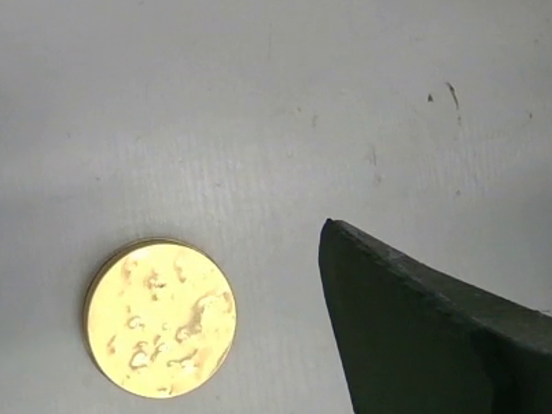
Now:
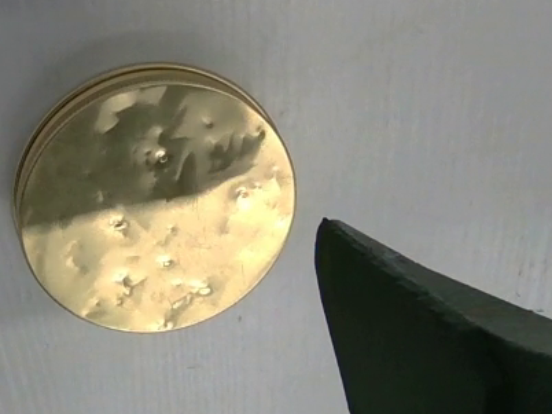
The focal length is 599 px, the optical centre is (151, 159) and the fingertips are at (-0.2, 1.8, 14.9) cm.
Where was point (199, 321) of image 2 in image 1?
[189, 388]
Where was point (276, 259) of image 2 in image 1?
[231, 345]
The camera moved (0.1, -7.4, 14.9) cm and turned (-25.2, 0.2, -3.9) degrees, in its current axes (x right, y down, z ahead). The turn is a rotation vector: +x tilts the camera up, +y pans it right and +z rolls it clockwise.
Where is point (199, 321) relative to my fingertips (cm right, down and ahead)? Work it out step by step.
Same point in image 1: (189, 388)
Lens distortion: small
Corrected for the turn = (189, 388) rotated by (25.2, -0.2, 3.9) degrees = (179, 116)
Shift in y = 116 - 321 = -205 px
Pixels from centre = 116 - 159 = -43 px
Depth = (focal length · move down - pixels from centre · move ahead) / shift = (599 · (-7.4) - (-43) · 14.9) / (-205) = (-4432.6 - (-640.7)) / (-205) = -3791.9 / (-205) = 18.5 cm
Right of the camera = (x - centre x) · depth / focal length = (199 - 151) · 18.5 / 599 = 1.5 cm
Down from the camera = (y - centre y) · depth / focal length = (321 - 159) · 18.5 / 599 = 5.0 cm
From the fingertips = (right, down, depth) - fingertips = (1.5, 5.0, 18.5) - (-0.2, 1.8, 14.9) = (1.7, 3.2, 3.6) cm
If I closed now, would that point be between the fingertips? no
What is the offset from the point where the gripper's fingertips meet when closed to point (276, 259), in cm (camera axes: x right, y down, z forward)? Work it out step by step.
Same point in image 1: (231, 345)
Lens distortion: small
Corrected for the turn = (231, 345) rotated by (25.2, -0.2, 3.9) degrees = (222, 80)
Shift in y = 80 - 259 = -179 px
Pixels from centre = 80 - 159 = -79 px
Depth = (focal length · move down - pixels from centre · move ahead) / shift = (599 · (-7.4) - (-79) · 14.9) / (-179) = (-4432.6 - (-1177.1)) / (-179) = -3255.5 / (-179) = 18.2 cm
Right of the camera = (x - centre x) · depth / focal length = (276 - 151) · 18.2 / 599 = 3.8 cm
Down from the camera = (y - centre y) · depth / focal length = (259 - 159) · 18.2 / 599 = 3.0 cm
From the fingertips = (right, down, depth) - fingertips = (3.8, 3.0, 18.2) - (-0.2, 1.8, 14.9) = (4.0, 1.2, 3.3) cm
If I closed now, would that point be between the fingertips? no
